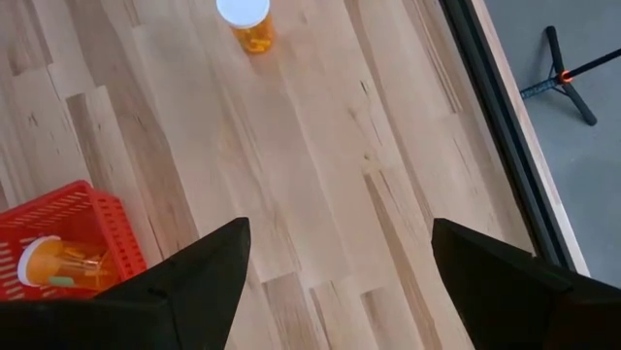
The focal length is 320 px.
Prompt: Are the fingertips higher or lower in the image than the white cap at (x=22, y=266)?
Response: The fingertips are higher in the image.

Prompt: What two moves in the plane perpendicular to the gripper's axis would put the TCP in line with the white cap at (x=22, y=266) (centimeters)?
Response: The sideways and vertical offset from the gripper's axis to the white cap at (x=22, y=266) is 26.6cm to the left and 11.5cm down.

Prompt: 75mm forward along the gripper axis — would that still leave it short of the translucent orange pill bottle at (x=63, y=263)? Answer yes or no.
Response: yes

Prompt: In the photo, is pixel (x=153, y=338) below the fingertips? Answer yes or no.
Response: Yes.

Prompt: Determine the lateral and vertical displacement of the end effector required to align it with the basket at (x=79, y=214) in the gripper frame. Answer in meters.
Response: In the tool frame, pointing the fingers straight at the basket at (x=79, y=214) calls for a shift of 0.251m to the left and 0.092m down.

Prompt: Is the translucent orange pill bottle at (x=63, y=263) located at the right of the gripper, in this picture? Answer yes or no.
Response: no

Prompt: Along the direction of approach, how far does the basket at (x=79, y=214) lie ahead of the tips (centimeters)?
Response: Roughly 18.6cm ahead of the tips.

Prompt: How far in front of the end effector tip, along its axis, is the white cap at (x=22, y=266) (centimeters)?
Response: Roughly 13.1cm ahead of the tips.

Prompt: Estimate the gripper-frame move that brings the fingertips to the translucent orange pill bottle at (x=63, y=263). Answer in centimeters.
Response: Move 24.0cm to the left, 11.9cm down and 14.1cm forward.

